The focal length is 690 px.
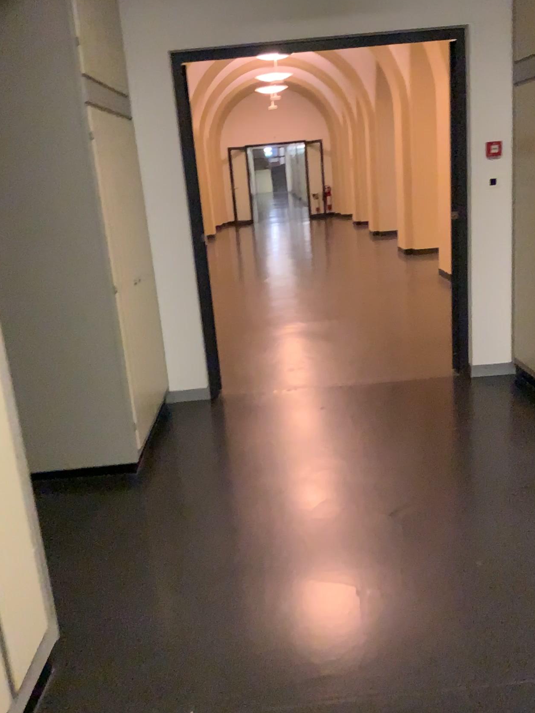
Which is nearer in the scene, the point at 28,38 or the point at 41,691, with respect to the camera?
the point at 41,691

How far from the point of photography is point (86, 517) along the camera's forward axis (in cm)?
315

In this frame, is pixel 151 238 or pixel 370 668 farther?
pixel 151 238

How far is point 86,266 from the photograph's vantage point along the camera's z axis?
10.7ft

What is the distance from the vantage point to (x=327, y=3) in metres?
4.05

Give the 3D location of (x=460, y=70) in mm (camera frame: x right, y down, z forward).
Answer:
(1190, -1766, 4182)

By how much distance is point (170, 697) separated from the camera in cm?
204

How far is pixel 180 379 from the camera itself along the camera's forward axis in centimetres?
463

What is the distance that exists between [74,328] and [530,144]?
2.74 m

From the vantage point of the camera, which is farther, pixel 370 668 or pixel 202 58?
pixel 202 58

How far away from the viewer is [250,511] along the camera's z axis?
122 inches

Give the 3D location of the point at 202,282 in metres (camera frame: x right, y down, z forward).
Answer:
(-0.43, -0.49, 4.59)

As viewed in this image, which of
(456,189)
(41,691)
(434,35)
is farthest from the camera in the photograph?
(456,189)

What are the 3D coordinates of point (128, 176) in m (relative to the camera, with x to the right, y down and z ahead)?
(-0.84, -1.09, 4.13)

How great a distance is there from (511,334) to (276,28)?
7.74 feet

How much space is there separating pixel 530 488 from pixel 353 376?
1917 millimetres

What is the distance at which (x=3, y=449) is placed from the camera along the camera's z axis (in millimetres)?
1837

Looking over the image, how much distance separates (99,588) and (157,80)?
2.99 meters

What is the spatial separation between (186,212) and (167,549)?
7.74ft

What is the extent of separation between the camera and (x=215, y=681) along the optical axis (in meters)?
2.09

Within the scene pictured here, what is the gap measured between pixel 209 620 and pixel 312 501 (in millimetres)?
898

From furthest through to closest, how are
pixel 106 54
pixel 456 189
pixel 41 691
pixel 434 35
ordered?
pixel 456 189, pixel 434 35, pixel 106 54, pixel 41 691

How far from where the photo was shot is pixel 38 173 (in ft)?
10.5
